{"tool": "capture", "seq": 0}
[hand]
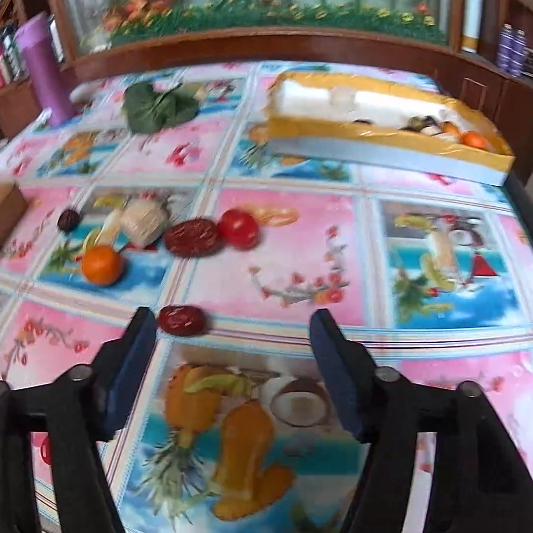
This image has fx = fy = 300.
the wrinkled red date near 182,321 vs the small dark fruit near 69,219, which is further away The small dark fruit.
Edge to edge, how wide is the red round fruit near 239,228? ~3 cm.
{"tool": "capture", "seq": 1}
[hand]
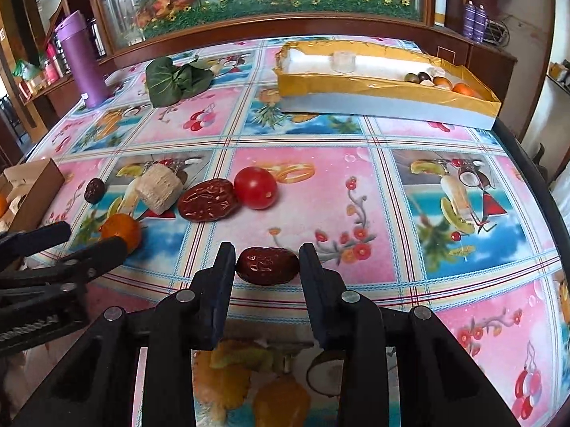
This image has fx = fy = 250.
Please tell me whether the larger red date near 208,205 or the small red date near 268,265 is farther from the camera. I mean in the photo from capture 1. The larger red date.
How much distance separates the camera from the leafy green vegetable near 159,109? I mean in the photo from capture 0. ~39 cm.
